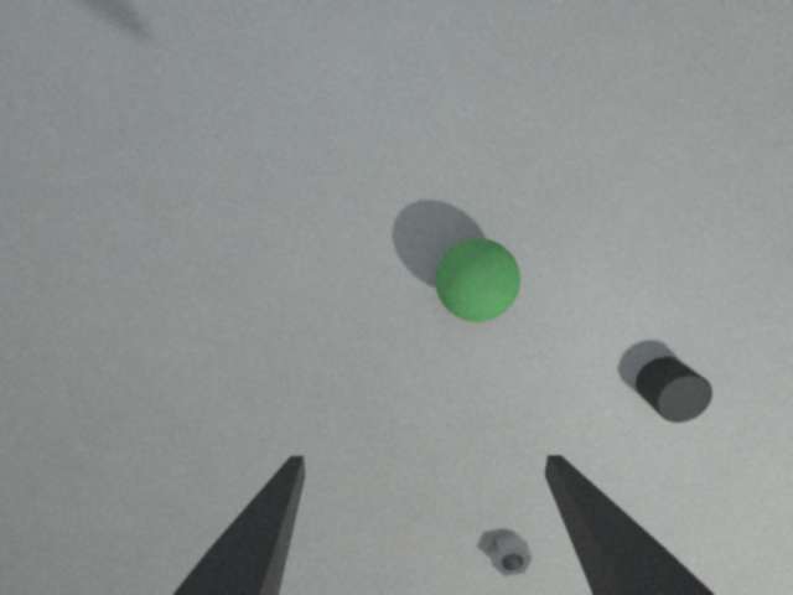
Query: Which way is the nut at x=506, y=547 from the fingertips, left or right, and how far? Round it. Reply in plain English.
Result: From here, 9cm to the right.
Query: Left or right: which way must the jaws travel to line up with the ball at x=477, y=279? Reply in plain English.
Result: Looks like right.
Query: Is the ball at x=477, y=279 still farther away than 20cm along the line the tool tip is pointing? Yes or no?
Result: No.
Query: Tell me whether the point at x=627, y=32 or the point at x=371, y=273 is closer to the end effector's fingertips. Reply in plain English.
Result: Nearer: the point at x=371, y=273
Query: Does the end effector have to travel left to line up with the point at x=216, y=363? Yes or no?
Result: Yes.
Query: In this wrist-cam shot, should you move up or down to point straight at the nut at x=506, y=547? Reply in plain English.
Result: Shift down.
